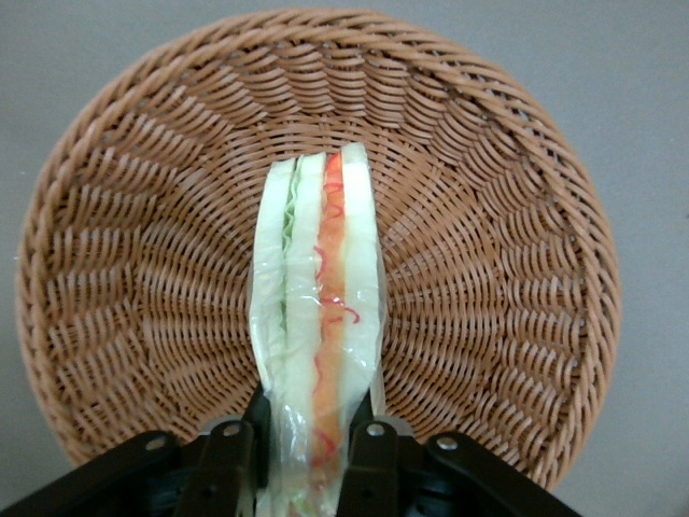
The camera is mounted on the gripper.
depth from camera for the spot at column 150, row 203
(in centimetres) Roughly 23.4 cm.
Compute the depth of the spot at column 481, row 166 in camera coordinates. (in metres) 0.211 m from the camera.
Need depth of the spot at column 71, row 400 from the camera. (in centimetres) Maybe 22.1 cm.
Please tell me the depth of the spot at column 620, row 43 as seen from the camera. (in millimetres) About 228 mm.
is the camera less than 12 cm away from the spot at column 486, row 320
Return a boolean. false
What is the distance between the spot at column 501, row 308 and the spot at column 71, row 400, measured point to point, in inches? They're about 9.4 in apart.
